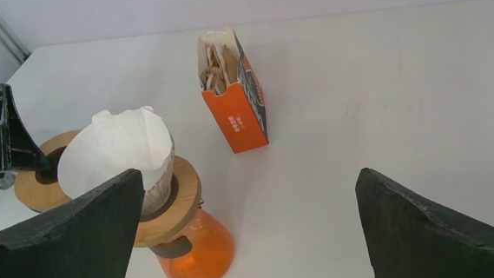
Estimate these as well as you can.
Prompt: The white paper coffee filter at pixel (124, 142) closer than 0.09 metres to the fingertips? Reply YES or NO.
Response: NO

